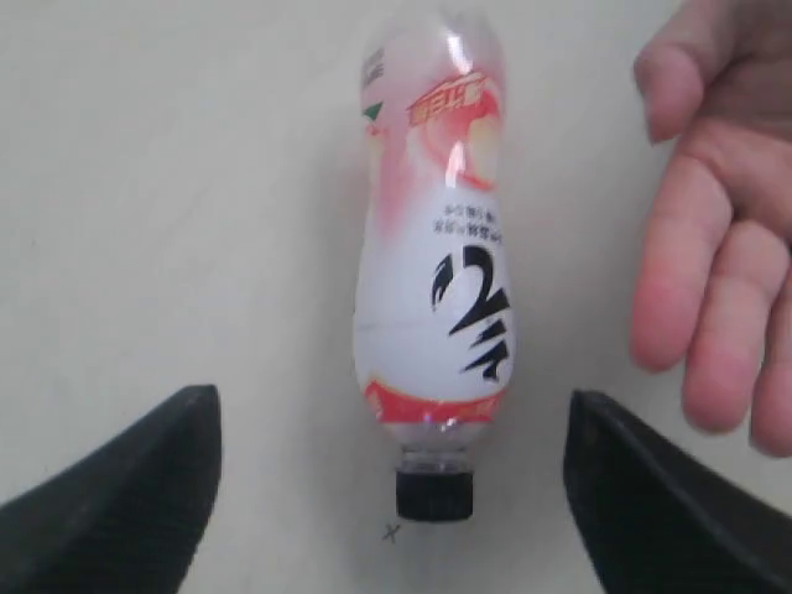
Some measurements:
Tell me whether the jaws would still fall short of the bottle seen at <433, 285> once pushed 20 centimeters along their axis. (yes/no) No
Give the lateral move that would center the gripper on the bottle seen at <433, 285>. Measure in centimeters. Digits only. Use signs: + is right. 1.3
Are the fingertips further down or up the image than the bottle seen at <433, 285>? Down
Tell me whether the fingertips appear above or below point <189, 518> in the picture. Above
